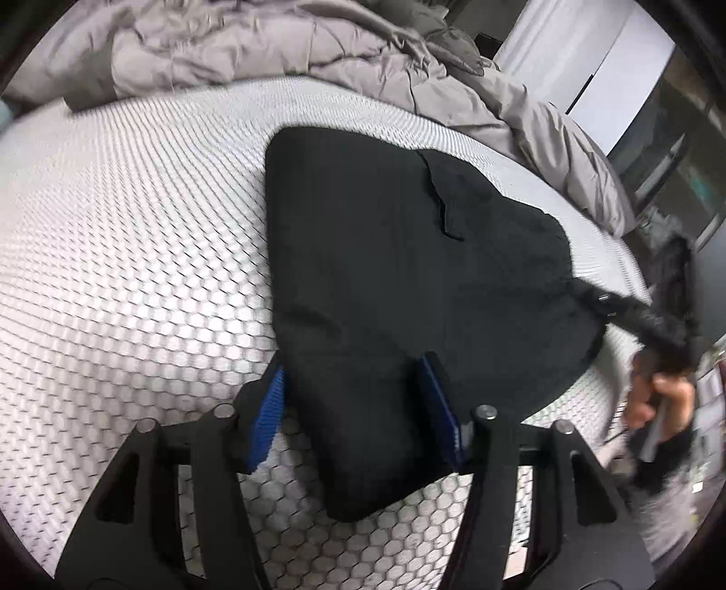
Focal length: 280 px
I'd like the distance from the camera to the white honeycomb-patterned mattress at pixel (136, 227). Roughly is fine. Reply in plain English. -> Close to 138 millimeters.
I'm trying to figure out if pixel (316, 388) or pixel (539, 470) is closer to the camera. Which? Reply in plain English. -> That's pixel (539, 470).
Who's closer to the camera, pixel (474, 191) or pixel (490, 70)? Reply in plain English. -> Pixel (474, 191) is closer.
Please determine whether pixel (224, 277) is closer to the camera than pixel (198, 472). -> No.
distance from camera to pixel (579, 408)? Roughly is fine. Reply in plain English. -> It's 179 millimeters away.
what's the real distance pixel (579, 408) to the white honeycomb-patterned mattress at pixel (136, 227)
Roughly is fine. Reply in plain English. -> Around 385 millimeters.
